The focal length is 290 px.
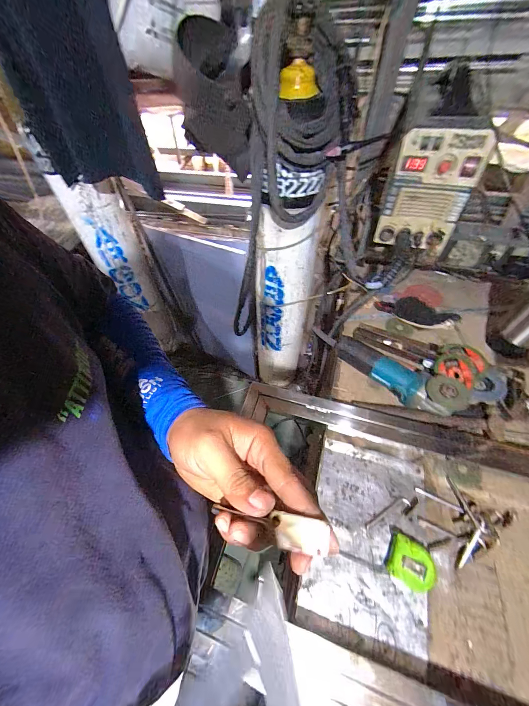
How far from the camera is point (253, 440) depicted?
23.6 centimetres

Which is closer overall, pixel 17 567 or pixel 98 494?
pixel 17 567

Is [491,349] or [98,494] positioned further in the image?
[491,349]

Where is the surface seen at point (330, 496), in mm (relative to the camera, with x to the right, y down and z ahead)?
(122, 274, 564)

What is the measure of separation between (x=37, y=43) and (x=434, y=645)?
1.439 m

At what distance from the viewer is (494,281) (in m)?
0.857

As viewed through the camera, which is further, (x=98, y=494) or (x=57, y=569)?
(x=98, y=494)

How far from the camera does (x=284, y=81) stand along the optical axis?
64.8 centimetres

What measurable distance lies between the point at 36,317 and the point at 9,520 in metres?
0.194

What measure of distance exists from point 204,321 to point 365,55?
3.755 ft

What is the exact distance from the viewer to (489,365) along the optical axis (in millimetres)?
712

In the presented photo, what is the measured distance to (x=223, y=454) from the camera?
22.0cm

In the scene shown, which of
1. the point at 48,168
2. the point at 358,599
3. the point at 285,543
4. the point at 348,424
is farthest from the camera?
the point at 48,168

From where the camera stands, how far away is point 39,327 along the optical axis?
0.881 ft

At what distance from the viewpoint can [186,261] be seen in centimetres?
128.4

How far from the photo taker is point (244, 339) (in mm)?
1471

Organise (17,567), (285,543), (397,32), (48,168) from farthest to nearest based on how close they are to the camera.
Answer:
(48,168)
(397,32)
(285,543)
(17,567)

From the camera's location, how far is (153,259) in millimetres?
1382

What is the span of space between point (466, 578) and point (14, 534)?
0.635 m

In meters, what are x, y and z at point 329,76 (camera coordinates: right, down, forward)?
(0.136, -0.605, 0.629)

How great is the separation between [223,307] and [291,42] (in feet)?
3.035

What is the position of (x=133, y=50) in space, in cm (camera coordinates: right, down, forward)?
(-33.7, -77.1, 69.5)

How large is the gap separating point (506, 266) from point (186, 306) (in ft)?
4.187
